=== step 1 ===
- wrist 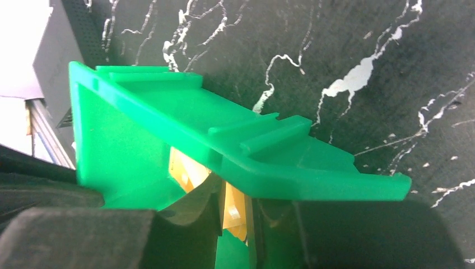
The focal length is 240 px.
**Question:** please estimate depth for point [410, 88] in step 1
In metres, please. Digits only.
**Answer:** 0.111

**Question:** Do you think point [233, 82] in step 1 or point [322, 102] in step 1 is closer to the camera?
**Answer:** point [322, 102] in step 1

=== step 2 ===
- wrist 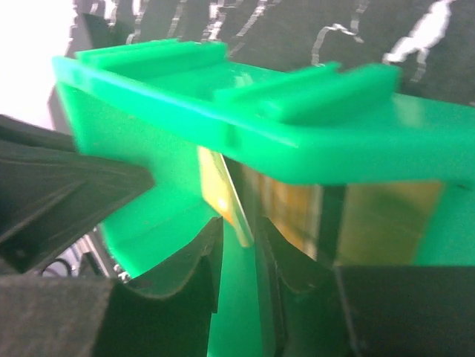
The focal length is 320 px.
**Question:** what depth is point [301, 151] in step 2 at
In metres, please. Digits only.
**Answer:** 0.063

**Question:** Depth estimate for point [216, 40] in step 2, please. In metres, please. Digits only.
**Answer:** 0.218

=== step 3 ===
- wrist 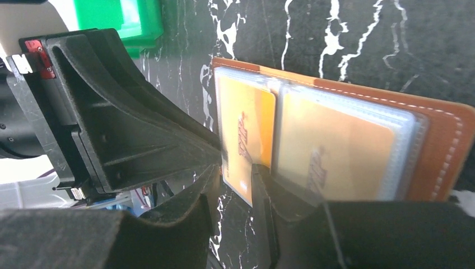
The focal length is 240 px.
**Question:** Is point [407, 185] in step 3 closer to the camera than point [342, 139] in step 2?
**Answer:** No.

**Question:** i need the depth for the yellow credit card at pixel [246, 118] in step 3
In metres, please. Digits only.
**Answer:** 0.153

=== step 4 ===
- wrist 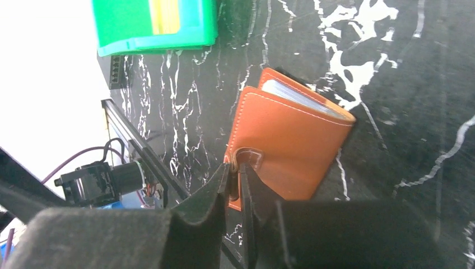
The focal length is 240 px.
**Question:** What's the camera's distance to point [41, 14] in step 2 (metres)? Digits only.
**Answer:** 0.425

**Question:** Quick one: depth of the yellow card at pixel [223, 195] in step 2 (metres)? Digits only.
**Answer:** 0.197

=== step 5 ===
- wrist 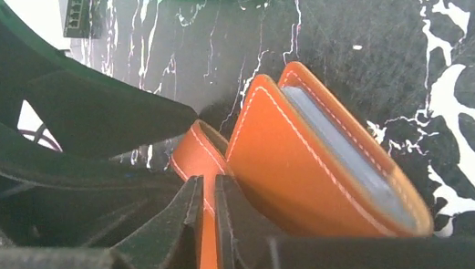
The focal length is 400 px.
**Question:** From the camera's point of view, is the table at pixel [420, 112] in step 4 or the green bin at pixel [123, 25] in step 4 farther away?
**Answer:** green bin

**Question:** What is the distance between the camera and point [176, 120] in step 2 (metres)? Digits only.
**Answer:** 0.086

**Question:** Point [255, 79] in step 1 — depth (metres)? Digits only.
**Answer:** 0.160

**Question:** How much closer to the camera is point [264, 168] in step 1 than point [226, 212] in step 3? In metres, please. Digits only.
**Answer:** 0.158

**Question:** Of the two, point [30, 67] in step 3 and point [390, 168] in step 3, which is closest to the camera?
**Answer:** point [390, 168] in step 3

